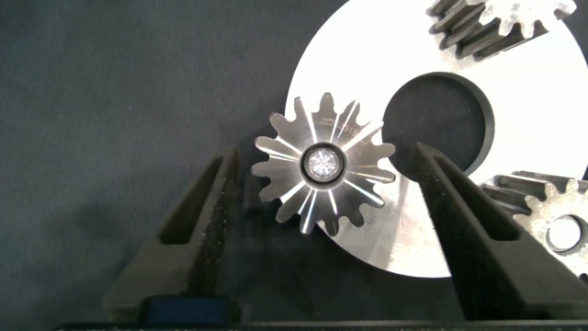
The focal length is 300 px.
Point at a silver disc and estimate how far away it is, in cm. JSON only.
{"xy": [372, 50], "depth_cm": 12.9}
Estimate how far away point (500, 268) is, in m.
0.070
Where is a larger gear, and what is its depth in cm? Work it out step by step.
Position in the image: (322, 169)
Edge pixels: (258, 138), (373, 185)
Span in pixels = sqrt((373 - 258)^2 + (185 - 138)^2) = 124 px
Physical span: about 4.4 cm
Depth = focal length * physical span / span in pixels = 300 * 4.4 / 124 = 10.6 cm
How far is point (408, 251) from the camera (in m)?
0.140
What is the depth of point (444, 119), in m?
0.136
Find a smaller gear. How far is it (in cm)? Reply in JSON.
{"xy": [487, 26], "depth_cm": 10.7}
